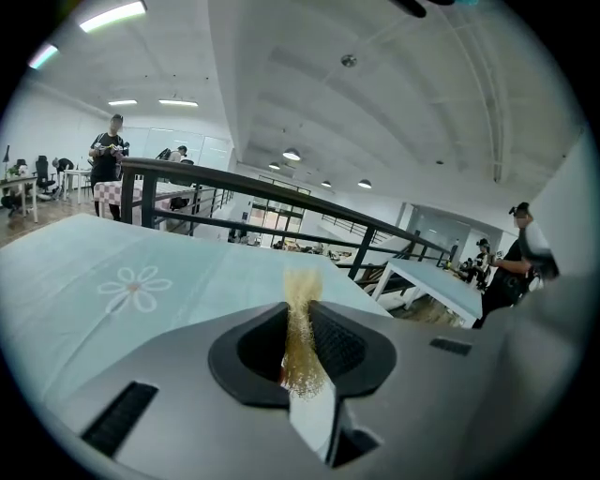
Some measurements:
[INFO] more distant of the black railing near <281, 196> / the spot at <395, 287>: spot at <395, 287>
[INFO] depth reading for the spot at <223, 156> (m): 3.6
[INFO] lens-to-spot at <226, 138> distance (m): 3.5
[INFO] proximity winner the spot at <258, 112> vs the spot at <170, 237>: spot at <170, 237>
[INFO] the spot at <328, 110> distance to camera (m): 2.8
